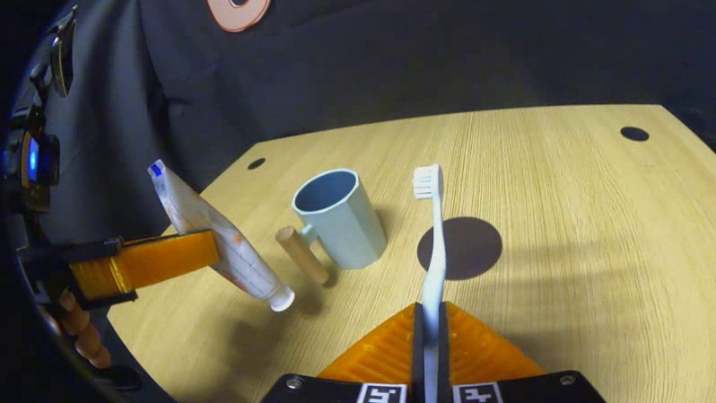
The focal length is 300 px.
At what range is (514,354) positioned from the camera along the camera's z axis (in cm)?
8.2

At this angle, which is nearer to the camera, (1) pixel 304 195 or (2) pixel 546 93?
(1) pixel 304 195

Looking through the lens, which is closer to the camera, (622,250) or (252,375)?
(622,250)

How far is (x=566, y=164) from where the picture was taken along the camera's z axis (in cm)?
28.4

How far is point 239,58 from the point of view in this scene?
0.617 meters

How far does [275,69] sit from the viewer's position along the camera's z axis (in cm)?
62.6

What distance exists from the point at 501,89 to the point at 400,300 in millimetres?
465

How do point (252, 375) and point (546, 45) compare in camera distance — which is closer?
point (252, 375)

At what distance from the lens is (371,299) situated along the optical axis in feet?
0.775

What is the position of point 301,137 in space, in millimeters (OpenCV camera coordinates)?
(-146, -176, 693)

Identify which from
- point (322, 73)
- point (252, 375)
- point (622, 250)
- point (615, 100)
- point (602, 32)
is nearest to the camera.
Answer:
point (622, 250)

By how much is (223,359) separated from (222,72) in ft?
2.367

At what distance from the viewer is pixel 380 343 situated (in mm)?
108

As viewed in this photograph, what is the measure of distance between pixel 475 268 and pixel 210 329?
0.300 m

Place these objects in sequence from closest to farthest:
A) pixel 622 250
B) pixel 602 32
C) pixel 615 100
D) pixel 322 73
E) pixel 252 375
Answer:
pixel 622 250 < pixel 252 375 < pixel 602 32 < pixel 615 100 < pixel 322 73

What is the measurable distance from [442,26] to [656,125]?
0.431 meters

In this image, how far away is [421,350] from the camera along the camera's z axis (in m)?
0.099

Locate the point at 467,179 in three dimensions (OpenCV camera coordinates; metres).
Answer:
(0.131, -0.030, 0.327)

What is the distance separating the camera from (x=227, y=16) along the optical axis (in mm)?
550

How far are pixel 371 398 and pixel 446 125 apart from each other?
0.507 meters

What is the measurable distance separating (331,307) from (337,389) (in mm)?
181

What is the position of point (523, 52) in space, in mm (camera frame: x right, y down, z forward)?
(271, -296, 369)

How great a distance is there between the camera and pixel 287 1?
46.7 centimetres
